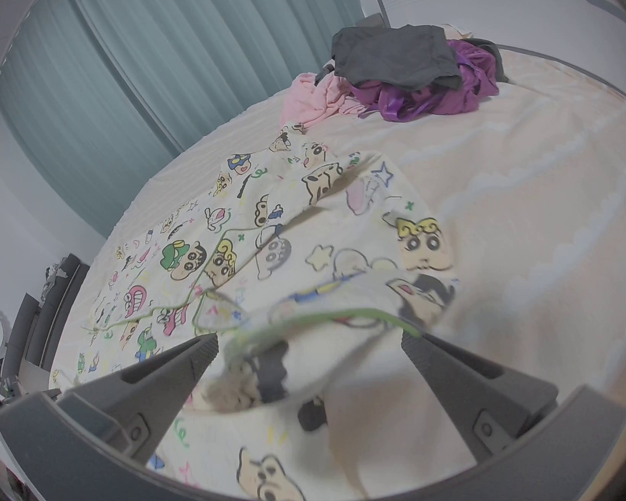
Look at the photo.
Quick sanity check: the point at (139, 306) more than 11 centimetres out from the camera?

Yes

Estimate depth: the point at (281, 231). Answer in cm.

~18.0 centimetres

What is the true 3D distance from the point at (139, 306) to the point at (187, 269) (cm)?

~11.0 centimetres

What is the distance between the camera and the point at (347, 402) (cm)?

~8.9 centimetres

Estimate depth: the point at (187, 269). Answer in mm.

~205 millimetres

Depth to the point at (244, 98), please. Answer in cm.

~111.2 centimetres

